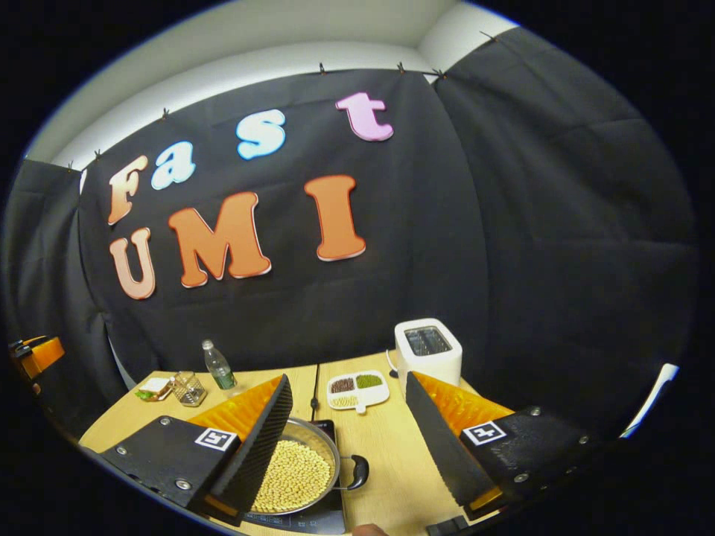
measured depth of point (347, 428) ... 0.392 m
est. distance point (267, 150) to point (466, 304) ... 0.952 m
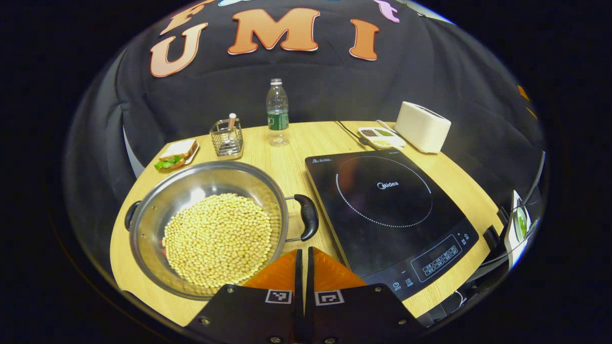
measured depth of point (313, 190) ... 0.334 m
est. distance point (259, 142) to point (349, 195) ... 0.375 m
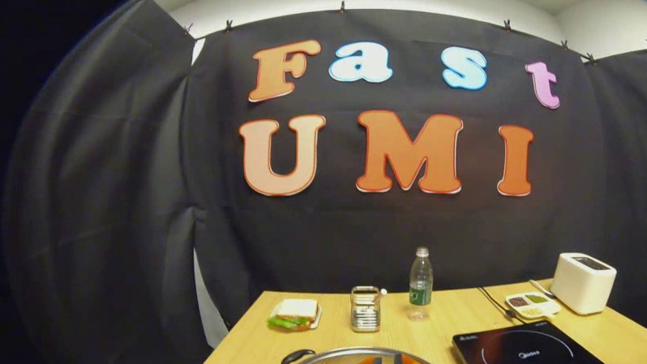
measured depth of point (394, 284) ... 0.847 m
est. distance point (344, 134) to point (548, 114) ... 0.735 m
